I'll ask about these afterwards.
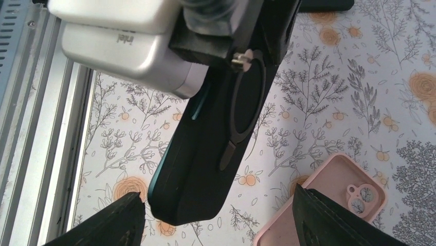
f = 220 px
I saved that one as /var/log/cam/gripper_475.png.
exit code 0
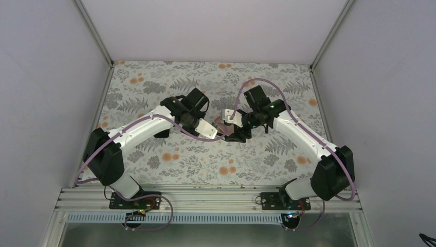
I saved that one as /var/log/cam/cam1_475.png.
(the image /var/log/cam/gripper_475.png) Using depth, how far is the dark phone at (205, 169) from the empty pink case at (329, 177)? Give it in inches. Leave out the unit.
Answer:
8.0
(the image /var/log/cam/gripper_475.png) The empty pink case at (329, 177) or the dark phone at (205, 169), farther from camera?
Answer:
empty pink case
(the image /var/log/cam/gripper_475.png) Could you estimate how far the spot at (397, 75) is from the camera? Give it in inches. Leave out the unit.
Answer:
11.7
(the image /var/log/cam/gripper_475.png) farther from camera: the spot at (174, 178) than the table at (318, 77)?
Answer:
no
